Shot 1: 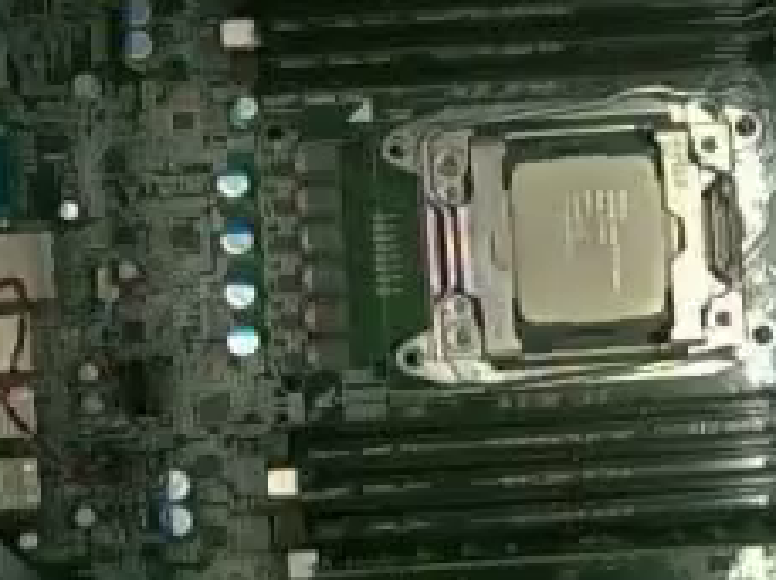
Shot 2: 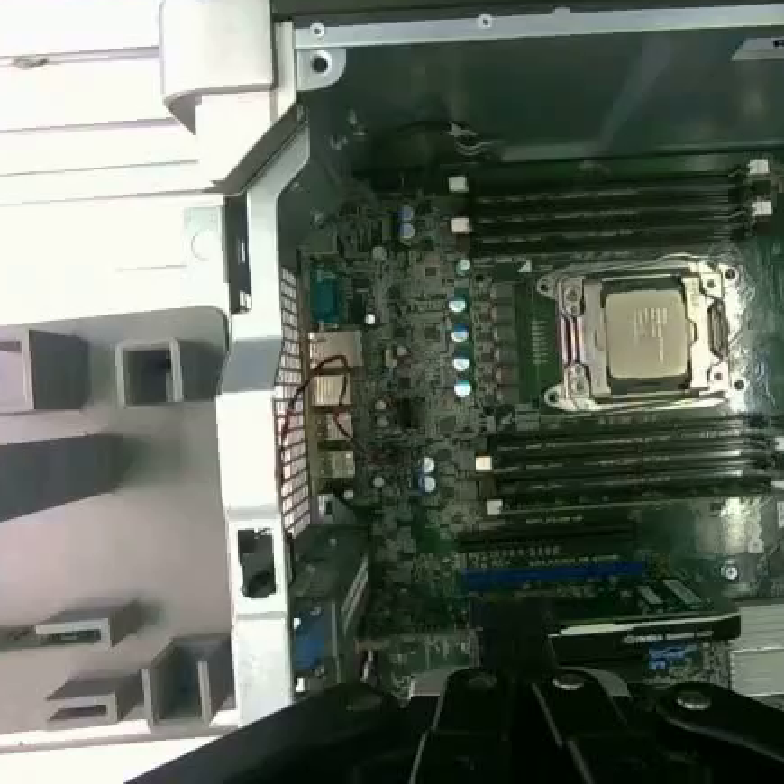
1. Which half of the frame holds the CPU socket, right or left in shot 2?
Right
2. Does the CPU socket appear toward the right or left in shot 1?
Right
